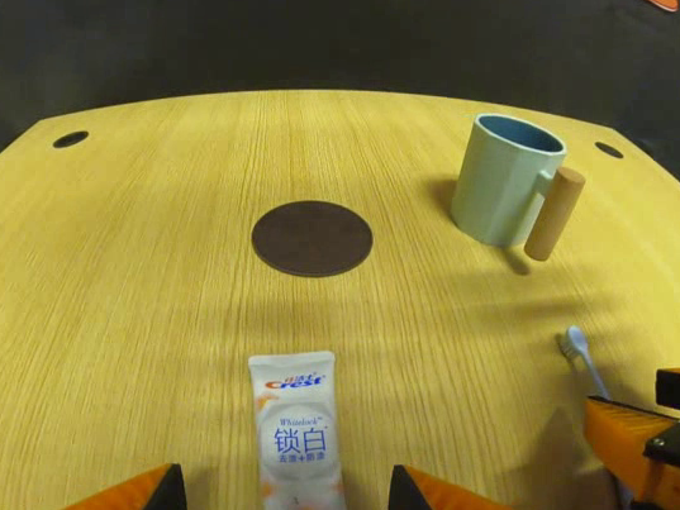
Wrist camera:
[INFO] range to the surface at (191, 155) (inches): 16.5
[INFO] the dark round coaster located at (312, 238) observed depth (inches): 12.4
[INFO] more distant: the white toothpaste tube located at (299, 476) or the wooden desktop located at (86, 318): wooden desktop
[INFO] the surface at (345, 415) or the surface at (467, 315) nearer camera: surface at (345, 415)
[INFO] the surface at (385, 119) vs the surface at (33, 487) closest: surface at (33, 487)
